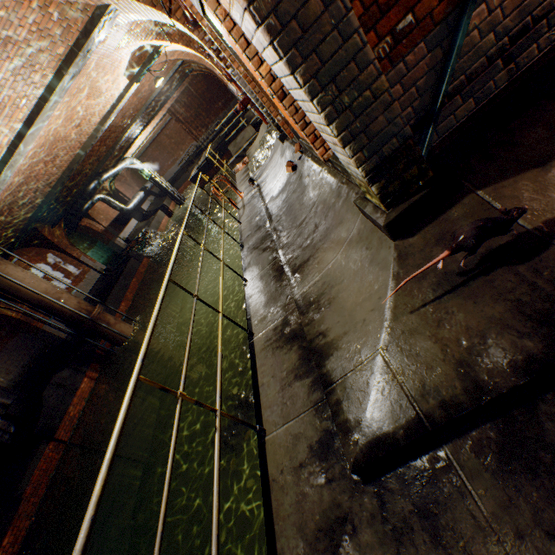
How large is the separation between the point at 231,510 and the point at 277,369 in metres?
8.42

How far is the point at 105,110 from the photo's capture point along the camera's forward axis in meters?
9.69

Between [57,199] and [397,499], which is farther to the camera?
[57,199]

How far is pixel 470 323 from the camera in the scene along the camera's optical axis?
178cm

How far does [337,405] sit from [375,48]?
246cm

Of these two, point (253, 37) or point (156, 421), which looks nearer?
point (253, 37)

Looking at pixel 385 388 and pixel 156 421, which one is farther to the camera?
pixel 156 421

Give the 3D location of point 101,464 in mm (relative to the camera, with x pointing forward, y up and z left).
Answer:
(10070, -6782, 6404)

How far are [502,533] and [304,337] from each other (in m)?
1.89

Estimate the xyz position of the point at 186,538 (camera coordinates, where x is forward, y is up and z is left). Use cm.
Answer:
(869, -819, 286)

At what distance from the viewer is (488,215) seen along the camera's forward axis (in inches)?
77.8

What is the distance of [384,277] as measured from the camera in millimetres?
2291

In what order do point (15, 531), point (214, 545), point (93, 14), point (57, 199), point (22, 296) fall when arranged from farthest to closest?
point (57, 199)
point (22, 296)
point (15, 531)
point (93, 14)
point (214, 545)

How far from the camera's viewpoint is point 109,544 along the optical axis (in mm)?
8734

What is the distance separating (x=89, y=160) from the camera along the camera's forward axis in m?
14.0

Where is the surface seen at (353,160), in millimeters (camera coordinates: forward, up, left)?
(1964, 825, -537)

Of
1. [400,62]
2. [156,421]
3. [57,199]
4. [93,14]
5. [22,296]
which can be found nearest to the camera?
[400,62]

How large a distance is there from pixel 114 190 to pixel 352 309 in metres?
29.0

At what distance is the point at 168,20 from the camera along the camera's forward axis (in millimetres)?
5430

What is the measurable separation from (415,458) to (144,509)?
40.1ft

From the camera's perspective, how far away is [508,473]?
4.54 feet

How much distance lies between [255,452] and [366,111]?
1021 centimetres

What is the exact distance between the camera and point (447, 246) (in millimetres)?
2062
